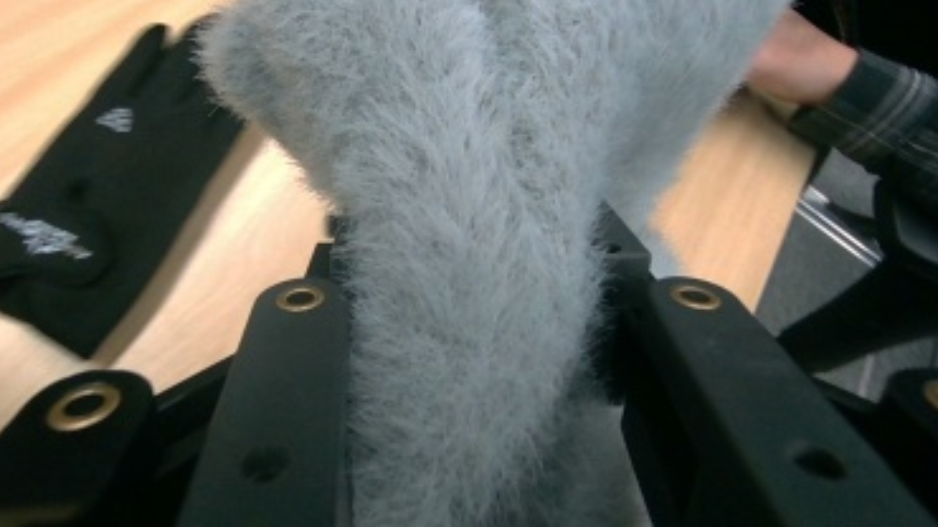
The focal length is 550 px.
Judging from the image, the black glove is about 18 cm long.
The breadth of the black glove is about 9 cm.
